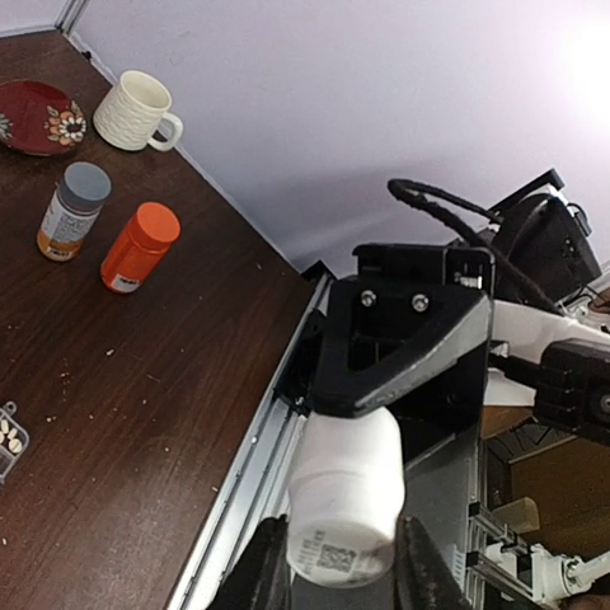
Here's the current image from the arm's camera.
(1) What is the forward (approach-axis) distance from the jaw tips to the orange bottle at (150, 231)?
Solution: 32.7 centimeters.
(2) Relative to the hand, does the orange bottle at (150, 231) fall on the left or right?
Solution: Left.
